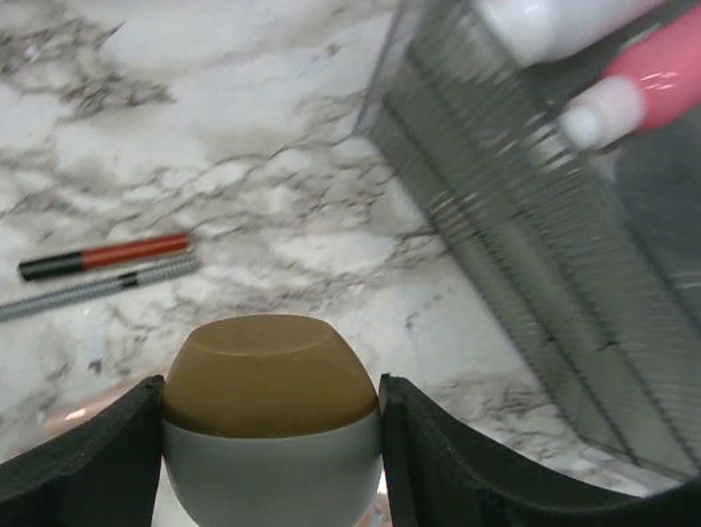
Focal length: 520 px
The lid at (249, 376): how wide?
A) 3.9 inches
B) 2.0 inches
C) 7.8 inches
B)
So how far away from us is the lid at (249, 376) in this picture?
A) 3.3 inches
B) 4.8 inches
B)
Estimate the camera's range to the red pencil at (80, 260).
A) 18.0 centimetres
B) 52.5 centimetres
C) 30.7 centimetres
C)
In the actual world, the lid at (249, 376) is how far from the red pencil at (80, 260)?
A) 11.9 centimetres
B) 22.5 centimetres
B)
